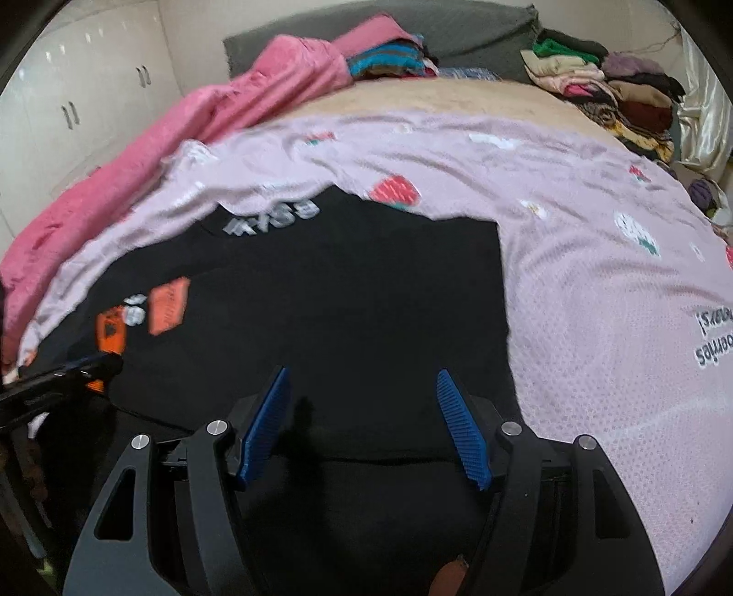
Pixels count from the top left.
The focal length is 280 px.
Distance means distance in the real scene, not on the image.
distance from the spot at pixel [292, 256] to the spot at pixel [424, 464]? ~161 mm
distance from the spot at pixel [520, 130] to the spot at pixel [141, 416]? ~596 mm
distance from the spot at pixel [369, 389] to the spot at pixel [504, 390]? ~67 mm
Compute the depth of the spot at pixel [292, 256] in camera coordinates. ~200 mm
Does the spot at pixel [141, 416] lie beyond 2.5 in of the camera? yes
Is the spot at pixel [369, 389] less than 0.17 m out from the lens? yes
